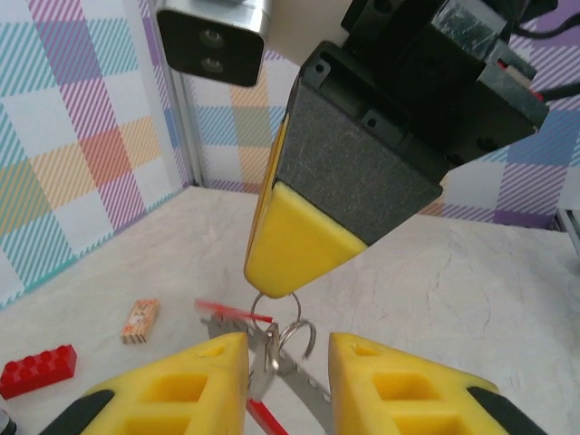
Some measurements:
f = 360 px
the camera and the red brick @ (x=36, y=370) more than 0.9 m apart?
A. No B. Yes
A. No
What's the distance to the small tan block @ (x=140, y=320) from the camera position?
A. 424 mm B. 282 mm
A. 424 mm
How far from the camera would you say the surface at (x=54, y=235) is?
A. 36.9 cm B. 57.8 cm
B. 57.8 cm
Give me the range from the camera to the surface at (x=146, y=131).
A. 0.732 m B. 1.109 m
A. 0.732 m
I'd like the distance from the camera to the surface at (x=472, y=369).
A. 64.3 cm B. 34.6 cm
B. 34.6 cm
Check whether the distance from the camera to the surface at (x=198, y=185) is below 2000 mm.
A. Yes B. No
A. Yes
